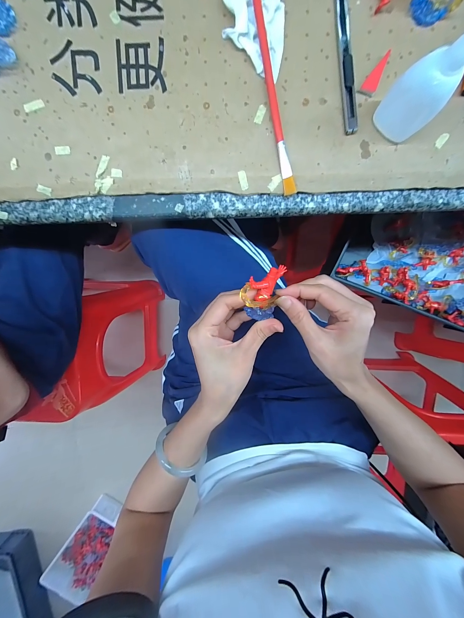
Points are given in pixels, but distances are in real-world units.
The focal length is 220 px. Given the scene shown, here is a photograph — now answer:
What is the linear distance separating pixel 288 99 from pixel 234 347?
0.26 metres

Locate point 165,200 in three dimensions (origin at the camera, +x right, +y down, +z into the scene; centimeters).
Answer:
(-7.4, -12.1, 24.9)

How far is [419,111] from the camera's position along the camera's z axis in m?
0.19

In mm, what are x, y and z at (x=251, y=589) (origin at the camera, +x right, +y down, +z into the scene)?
(14, 199, 159)

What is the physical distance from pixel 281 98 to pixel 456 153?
0.619ft

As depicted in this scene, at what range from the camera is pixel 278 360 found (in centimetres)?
35.8

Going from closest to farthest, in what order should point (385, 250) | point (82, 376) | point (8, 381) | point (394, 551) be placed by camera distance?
1. point (394, 551)
2. point (8, 381)
3. point (385, 250)
4. point (82, 376)

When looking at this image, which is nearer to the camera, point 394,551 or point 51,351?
point 394,551

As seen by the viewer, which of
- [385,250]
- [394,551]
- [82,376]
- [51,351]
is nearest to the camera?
[394,551]

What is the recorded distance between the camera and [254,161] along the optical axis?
0.24 meters

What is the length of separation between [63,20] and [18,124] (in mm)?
110

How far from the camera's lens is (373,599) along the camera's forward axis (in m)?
0.14

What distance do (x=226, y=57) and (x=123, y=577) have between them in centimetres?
51.6

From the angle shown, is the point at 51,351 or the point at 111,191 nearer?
the point at 111,191

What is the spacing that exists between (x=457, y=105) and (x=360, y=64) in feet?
0.35

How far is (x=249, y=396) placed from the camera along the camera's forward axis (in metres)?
0.34

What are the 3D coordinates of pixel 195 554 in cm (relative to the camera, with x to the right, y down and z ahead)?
(-3.3, 22.6, 20.6)

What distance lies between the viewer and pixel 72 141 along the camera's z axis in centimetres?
23.7

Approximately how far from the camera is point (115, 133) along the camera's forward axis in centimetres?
23.4

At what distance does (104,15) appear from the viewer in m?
0.22

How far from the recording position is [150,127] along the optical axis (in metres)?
0.23

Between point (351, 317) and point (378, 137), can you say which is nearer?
point (351, 317)

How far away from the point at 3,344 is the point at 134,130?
40.4cm
